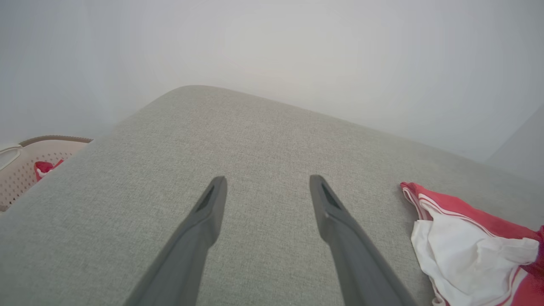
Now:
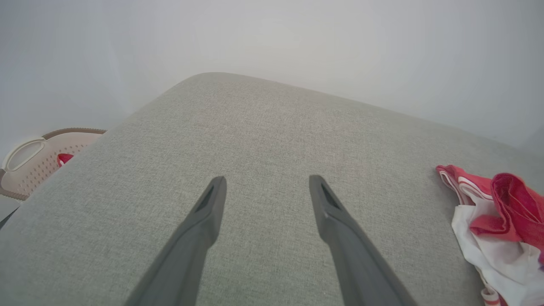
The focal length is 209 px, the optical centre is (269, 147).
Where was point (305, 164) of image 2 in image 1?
[280, 180]
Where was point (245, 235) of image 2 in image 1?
[218, 249]
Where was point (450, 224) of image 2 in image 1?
[409, 237]
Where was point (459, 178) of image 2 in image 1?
[419, 195]
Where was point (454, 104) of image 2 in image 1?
[425, 121]
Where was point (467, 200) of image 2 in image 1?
[426, 215]
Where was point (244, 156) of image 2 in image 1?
[222, 172]
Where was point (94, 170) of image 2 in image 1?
[73, 185]
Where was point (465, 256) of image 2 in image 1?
[421, 267]
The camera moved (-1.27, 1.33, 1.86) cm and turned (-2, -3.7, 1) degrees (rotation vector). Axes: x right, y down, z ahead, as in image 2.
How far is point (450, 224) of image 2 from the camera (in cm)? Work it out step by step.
In image 1: (409, 237)
Lens distortion: too large to triangulate
Depth ≈ 22.5 cm
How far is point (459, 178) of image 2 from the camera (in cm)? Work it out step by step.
In image 1: (419, 195)
Lens distortion: too large to triangulate
Depth ≈ 24.1 cm
